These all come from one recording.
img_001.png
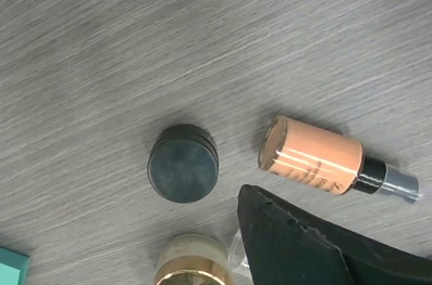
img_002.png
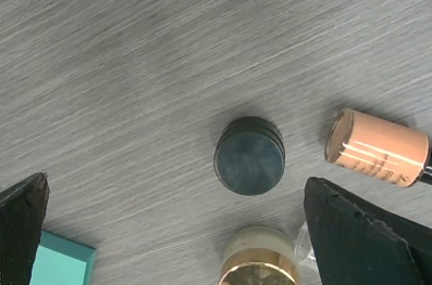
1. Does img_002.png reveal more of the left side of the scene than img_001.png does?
yes
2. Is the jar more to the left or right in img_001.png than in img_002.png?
left
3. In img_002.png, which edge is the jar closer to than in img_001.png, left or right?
right
